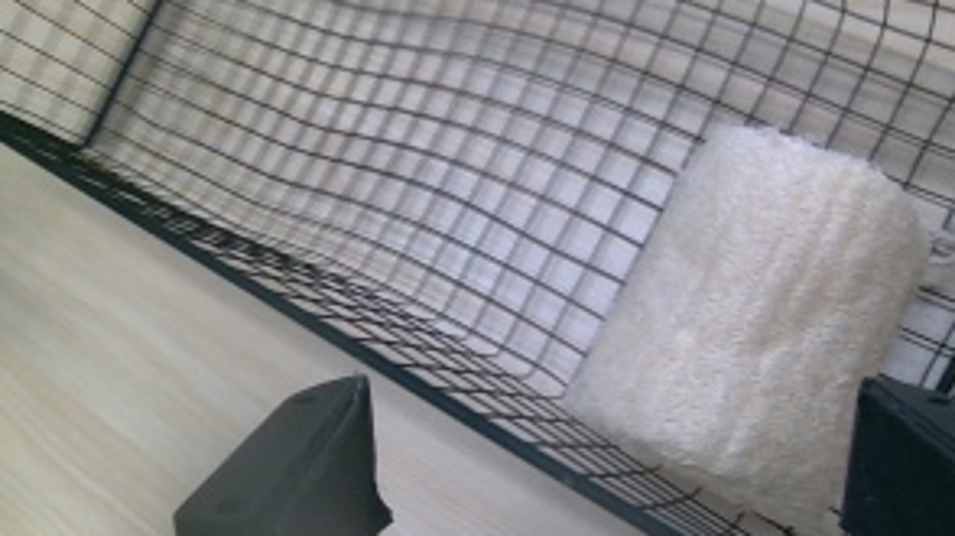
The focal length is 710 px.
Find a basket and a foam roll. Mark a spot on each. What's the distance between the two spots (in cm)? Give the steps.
Basket: at (404, 151), depth ≈ 26.4 cm
Foam roll: at (771, 284), depth ≈ 14.8 cm
Difference in the image plane ≈ 12.0 cm
Depth difference = 26.4 - 14.8 = 11.6 cm
Distance = √(difference in the image plane² + depth difference²) = √(12.0² + 11.6²) = 16.7 cm
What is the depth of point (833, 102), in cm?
20.8
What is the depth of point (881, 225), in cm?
14.8
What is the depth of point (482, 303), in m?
0.241
